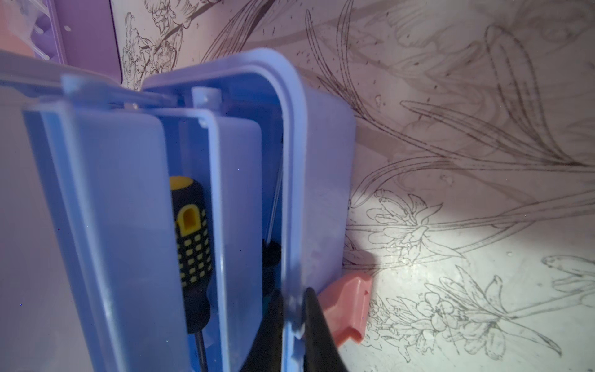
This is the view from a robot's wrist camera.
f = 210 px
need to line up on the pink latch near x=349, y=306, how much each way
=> 0.035 m to the right, then 0.035 m down.
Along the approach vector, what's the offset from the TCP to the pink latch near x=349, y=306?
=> 0.022 m.
